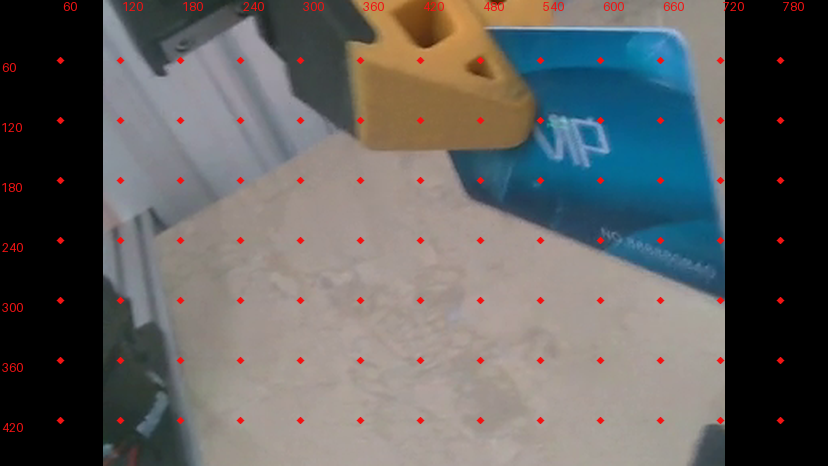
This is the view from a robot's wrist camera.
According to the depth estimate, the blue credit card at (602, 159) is 12.1 cm from the camera.
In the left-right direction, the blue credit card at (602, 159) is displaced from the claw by 3.9 cm right.
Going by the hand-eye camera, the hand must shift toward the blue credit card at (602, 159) up.
